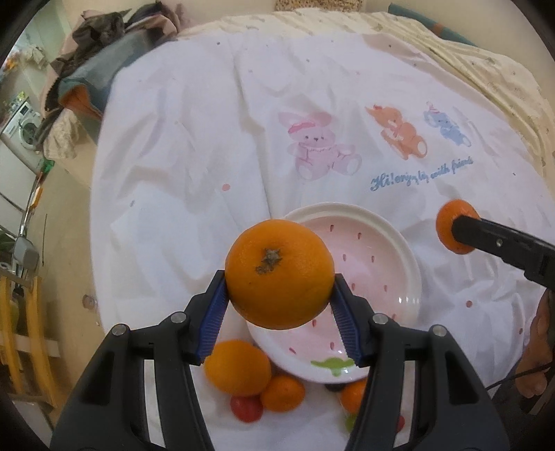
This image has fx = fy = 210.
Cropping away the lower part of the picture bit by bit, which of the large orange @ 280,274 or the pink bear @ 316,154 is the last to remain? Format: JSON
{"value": "the pink bear"}

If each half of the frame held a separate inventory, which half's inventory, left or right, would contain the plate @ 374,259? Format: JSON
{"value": "right"}

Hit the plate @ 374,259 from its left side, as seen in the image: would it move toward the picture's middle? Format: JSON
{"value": "no"}

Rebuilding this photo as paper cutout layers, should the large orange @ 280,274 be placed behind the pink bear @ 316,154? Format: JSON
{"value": "no"}

